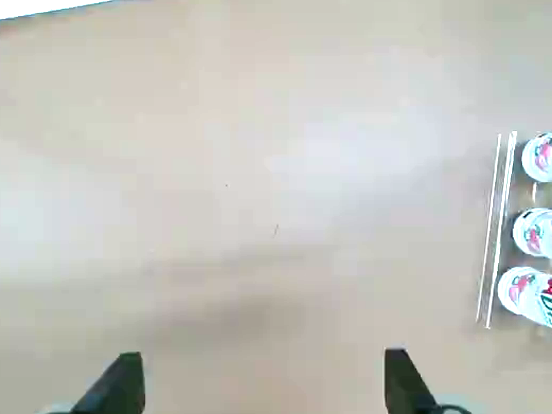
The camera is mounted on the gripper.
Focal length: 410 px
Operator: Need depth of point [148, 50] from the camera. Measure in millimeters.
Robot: 627 mm.
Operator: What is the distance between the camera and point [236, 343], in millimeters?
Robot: 626 mm.
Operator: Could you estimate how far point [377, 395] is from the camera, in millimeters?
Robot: 614 mm.
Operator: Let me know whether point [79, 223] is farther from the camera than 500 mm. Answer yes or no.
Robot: Yes.
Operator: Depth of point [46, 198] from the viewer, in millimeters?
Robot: 639 mm.
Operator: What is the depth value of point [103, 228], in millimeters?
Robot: 635 mm.
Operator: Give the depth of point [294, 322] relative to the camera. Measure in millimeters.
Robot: 620 mm.
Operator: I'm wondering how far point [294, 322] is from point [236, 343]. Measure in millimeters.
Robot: 93 mm.
